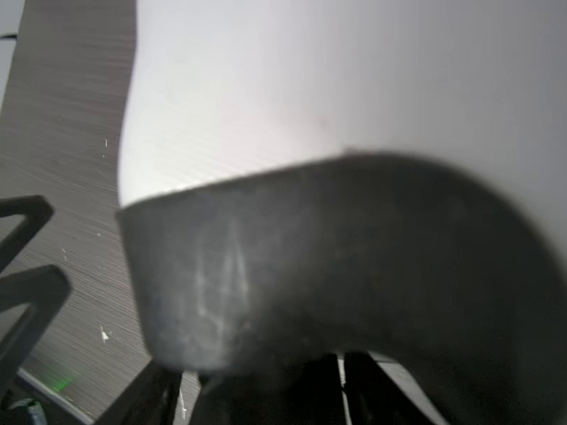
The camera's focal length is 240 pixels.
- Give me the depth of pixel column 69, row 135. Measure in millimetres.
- 340 mm
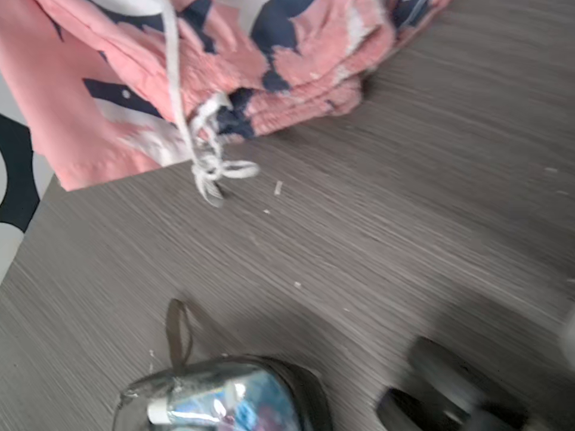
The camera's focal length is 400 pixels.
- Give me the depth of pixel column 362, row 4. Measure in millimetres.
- 252 mm
